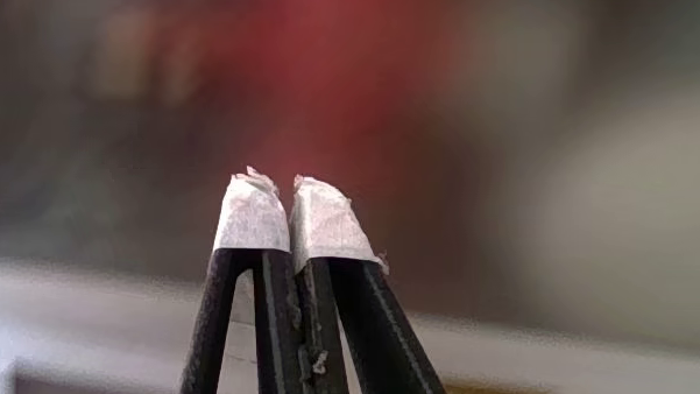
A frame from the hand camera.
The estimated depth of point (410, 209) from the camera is 40 centimeters.
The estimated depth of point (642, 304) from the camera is 42 centimeters.
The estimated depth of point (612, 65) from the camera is 37 centimeters.
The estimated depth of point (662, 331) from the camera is 43 centimeters.
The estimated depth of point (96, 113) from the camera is 36 centimeters.
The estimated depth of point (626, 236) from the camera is 41 centimeters.
